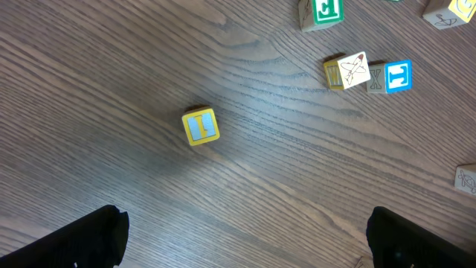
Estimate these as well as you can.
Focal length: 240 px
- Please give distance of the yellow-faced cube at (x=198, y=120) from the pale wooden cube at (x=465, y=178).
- around 34.1 centimeters
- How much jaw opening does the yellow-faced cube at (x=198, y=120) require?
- around 3.0 centimeters
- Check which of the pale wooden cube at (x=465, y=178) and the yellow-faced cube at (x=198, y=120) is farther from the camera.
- the pale wooden cube
